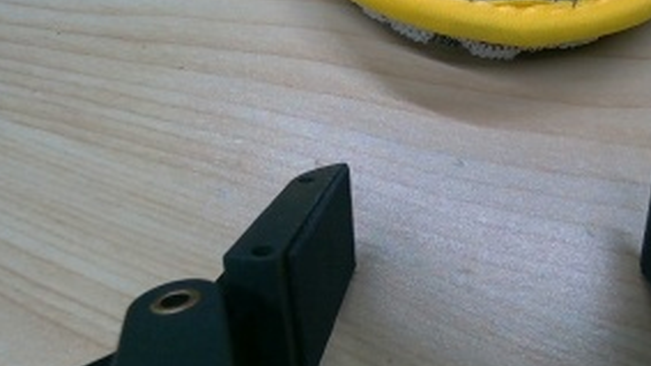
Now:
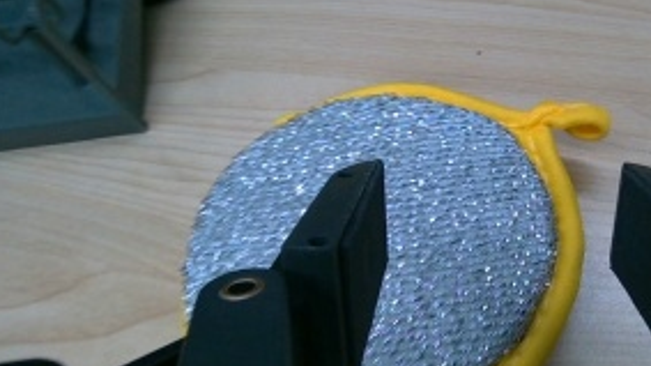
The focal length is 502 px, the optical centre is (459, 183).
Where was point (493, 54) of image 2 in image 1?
out of view
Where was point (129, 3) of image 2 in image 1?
out of view
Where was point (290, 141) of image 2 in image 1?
out of view
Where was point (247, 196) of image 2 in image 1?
out of view
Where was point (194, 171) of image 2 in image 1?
out of view
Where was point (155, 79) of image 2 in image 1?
out of view
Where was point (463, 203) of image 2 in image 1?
out of view
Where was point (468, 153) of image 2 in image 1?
out of view
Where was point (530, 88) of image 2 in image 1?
out of view
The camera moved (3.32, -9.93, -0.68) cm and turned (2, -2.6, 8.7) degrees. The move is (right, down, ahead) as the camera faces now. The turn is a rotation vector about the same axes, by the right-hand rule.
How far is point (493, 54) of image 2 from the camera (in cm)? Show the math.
Same point in image 1: out of view, so can't triangulate
Estimated depth ≈ 21.1 cm
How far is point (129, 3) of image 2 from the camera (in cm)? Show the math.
Same point in image 1: out of view, so can't triangulate
Estimated depth ≈ 21.5 cm
